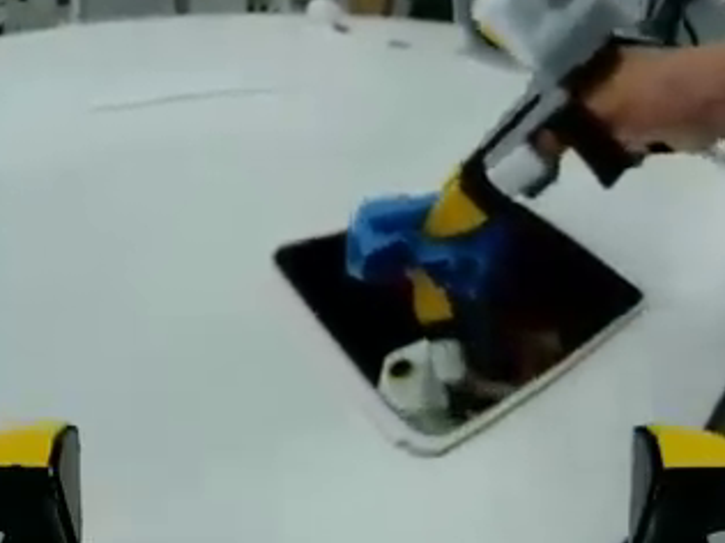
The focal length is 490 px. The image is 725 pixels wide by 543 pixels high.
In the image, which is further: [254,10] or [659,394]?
[254,10]

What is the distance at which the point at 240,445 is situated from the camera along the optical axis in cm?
20.0

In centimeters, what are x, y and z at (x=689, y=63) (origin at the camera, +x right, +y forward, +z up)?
(17.5, 19.9, 10.3)

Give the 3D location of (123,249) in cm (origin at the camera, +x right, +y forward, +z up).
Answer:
(-15.4, 28.9, 1.1)

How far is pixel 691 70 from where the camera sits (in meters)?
0.20

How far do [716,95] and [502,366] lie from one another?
0.614ft

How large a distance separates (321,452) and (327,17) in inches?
43.35

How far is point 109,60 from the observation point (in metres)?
0.65

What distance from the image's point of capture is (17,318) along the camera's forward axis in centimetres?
22.4

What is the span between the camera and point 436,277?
31.0cm

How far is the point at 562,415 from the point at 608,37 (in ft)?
0.67

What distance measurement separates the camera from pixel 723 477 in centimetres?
7.5

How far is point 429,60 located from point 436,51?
0.399 feet

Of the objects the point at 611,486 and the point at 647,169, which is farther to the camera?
the point at 647,169

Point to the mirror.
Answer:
(546, 286)

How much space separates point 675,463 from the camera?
0.08m

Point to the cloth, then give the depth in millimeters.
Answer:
(413,240), 315 millimeters

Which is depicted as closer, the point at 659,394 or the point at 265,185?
the point at 659,394

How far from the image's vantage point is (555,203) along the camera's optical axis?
1.442ft
